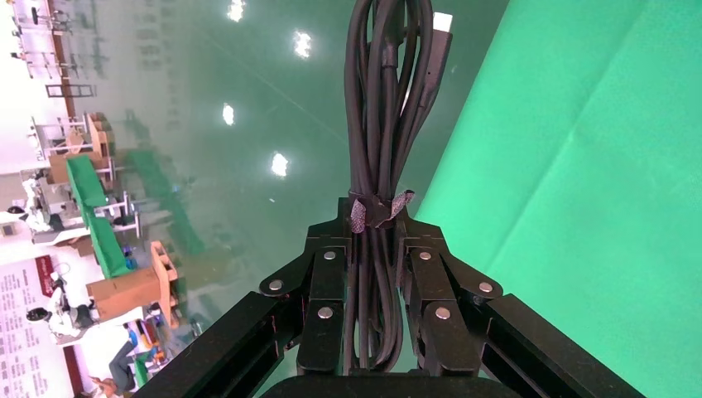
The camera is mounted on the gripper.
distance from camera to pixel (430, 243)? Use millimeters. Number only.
133

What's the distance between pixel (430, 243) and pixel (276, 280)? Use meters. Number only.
0.057

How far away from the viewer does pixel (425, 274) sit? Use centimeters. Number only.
11.2

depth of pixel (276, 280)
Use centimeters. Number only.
11.1

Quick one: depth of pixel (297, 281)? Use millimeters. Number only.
112

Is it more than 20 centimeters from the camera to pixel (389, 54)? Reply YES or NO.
NO

